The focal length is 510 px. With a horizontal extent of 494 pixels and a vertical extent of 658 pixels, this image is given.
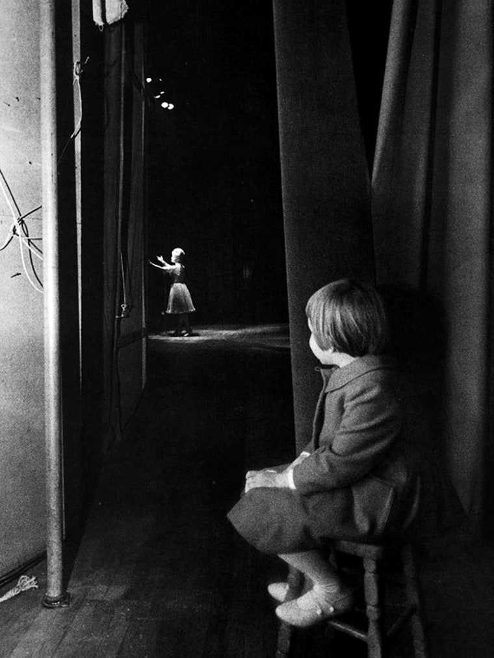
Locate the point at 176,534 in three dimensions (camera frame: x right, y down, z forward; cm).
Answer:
(-27, 77, 192)

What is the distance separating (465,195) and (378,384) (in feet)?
2.57

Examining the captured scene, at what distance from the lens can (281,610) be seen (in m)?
1.17

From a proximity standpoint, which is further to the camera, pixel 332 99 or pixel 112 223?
pixel 112 223

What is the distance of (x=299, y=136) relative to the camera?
1532 mm

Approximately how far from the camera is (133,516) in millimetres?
2064

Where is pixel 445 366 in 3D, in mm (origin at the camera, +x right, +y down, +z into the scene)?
(631, 120, 1618)

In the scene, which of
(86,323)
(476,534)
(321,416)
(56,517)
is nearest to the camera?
(321,416)

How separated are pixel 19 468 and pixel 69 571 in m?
0.37

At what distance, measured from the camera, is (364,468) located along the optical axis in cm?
103

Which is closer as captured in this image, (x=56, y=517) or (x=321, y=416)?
(x=321, y=416)

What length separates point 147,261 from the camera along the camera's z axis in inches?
173

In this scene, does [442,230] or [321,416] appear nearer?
[321,416]

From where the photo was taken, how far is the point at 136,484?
7.88ft

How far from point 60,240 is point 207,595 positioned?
1.14 m

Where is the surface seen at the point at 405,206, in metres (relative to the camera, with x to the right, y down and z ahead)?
(0.49, -0.38, 1.58)

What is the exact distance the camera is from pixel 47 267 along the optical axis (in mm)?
1392

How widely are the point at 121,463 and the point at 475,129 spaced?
2.21 m

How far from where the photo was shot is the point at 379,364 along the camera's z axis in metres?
1.07

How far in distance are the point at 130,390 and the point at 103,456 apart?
1299mm

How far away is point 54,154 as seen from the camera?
137 cm

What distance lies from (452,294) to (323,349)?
0.64 m

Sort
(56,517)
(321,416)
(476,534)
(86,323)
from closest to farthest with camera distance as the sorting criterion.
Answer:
1. (321,416)
2. (56,517)
3. (476,534)
4. (86,323)
